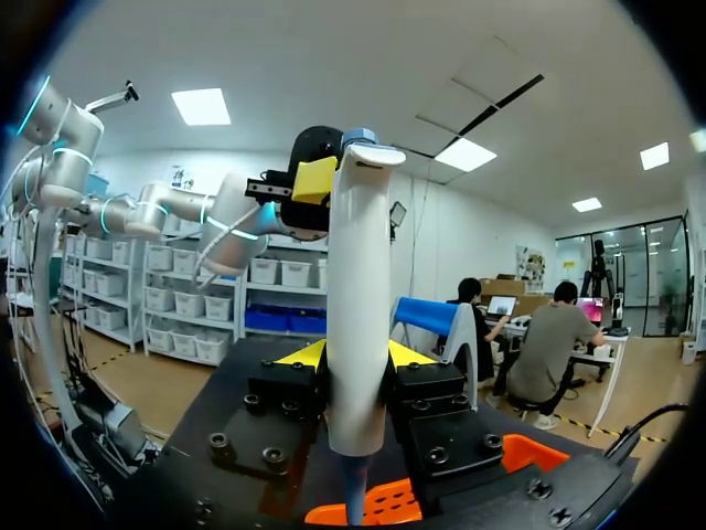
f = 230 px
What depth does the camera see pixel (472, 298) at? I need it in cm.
About 187cm
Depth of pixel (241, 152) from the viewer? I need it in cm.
About 257cm
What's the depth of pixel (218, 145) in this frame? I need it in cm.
About 241cm
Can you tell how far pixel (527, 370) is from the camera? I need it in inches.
About 39in
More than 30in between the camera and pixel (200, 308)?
Yep
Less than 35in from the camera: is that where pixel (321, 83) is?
Nope
